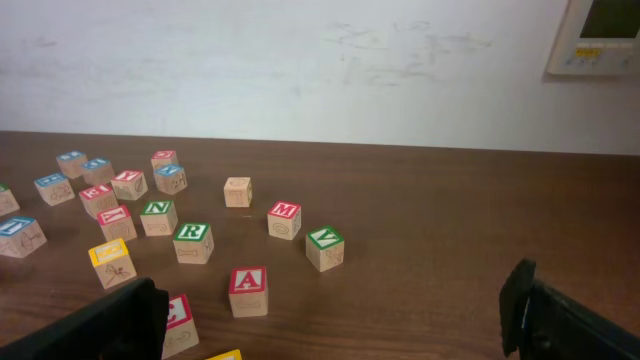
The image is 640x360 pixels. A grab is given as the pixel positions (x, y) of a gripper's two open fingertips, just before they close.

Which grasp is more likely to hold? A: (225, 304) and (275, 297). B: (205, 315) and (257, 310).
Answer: A

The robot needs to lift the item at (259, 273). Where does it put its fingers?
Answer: [[221, 299], [279, 296]]

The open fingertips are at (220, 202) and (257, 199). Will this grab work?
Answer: Yes

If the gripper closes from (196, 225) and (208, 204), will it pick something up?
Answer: No

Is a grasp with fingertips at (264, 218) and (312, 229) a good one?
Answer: Yes

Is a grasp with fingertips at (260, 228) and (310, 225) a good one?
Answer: Yes

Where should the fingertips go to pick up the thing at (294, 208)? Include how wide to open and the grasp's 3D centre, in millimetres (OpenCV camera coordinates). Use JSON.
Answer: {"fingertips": [[266, 221], [306, 231]], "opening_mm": 53, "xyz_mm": [-37, 56, 387]}

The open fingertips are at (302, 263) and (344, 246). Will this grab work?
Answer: Yes

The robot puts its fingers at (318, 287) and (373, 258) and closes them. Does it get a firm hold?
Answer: No

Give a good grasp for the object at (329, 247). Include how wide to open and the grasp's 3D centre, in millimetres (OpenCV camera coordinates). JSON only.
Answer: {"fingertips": [[296, 268], [351, 243]], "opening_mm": 70, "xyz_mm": [8, 81, 345]}

